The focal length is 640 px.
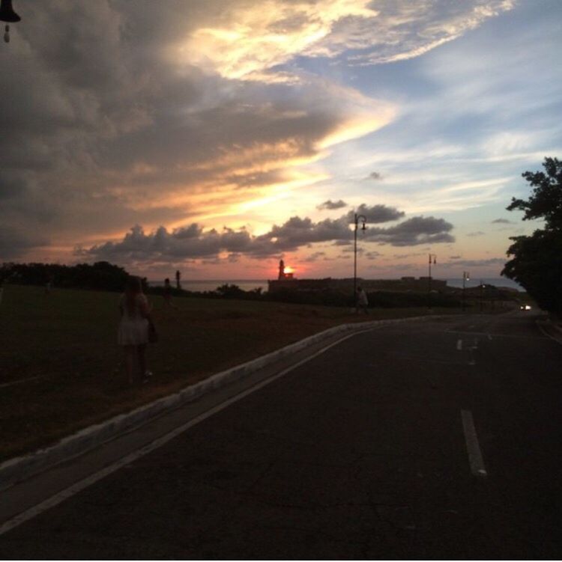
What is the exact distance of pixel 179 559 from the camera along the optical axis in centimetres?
420

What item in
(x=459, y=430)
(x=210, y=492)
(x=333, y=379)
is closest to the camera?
(x=210, y=492)

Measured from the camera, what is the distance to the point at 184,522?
15.8ft

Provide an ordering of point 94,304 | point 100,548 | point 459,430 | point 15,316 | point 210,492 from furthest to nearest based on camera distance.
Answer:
1. point 94,304
2. point 15,316
3. point 459,430
4. point 210,492
5. point 100,548

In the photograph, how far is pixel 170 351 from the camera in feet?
52.5

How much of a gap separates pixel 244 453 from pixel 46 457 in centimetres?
201

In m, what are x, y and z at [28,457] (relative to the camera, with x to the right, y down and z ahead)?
(-2.43, 1.71, 6.18)

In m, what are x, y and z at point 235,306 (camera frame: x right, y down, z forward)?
(-2.96, 1.66, 41.84)

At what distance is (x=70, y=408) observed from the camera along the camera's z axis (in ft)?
28.5

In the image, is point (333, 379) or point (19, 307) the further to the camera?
point (19, 307)

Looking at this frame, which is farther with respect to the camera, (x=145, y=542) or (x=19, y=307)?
(x=19, y=307)

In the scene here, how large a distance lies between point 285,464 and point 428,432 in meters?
2.34

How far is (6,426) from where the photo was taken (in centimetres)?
759

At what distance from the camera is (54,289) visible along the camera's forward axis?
4719 centimetres

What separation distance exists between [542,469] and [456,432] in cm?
158

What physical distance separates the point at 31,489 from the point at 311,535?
264 cm

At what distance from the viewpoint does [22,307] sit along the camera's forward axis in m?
28.2

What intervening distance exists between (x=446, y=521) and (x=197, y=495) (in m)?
2.06

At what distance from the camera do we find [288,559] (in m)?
4.20

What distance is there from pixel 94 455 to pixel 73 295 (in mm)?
35739

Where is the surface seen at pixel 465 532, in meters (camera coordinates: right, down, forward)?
(1.36, 1.85, 4.71)

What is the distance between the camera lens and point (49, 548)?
4.34 m

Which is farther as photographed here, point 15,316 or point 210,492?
point 15,316
